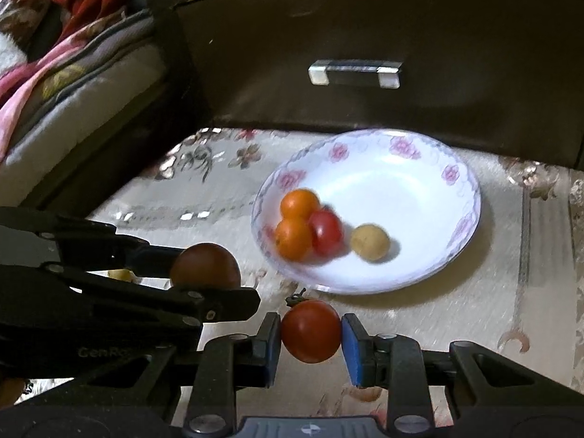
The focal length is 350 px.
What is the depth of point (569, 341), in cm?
17.7
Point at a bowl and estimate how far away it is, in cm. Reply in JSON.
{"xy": [405, 169], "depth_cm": 30.7}
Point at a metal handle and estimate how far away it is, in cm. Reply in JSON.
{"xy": [354, 73], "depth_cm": 29.7}
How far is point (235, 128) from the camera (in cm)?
43.1
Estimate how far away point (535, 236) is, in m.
0.24
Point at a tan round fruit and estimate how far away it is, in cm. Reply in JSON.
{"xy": [371, 242], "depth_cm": 24.2}
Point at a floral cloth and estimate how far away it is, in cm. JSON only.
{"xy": [570, 258], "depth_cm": 21.6}
